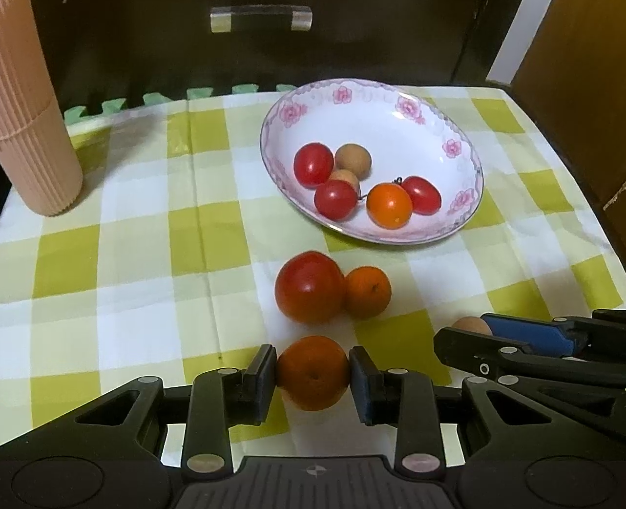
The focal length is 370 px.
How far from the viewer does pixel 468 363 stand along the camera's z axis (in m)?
0.15

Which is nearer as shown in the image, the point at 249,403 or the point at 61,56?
the point at 249,403

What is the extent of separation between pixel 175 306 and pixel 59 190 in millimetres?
132

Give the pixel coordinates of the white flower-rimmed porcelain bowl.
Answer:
(414, 102)

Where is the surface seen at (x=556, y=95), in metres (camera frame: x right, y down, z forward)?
(0.594, -0.398, 0.688)

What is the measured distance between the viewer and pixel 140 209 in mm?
256

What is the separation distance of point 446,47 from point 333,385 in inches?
14.67

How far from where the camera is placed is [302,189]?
26.7 centimetres

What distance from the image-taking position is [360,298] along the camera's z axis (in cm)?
22.2

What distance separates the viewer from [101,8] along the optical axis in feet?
0.75

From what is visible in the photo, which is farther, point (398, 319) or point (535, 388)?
point (398, 319)

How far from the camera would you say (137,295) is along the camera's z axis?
0.727 feet

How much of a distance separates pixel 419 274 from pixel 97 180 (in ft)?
0.89

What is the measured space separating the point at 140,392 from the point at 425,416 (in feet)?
0.24

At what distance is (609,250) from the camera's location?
11.67 inches

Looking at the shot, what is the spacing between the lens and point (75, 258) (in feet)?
0.74

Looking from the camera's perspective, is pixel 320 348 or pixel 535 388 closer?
pixel 535 388

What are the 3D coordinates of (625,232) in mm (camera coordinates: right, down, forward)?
(652, -55, 554)

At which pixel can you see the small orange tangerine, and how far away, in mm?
(313, 373), 136 mm
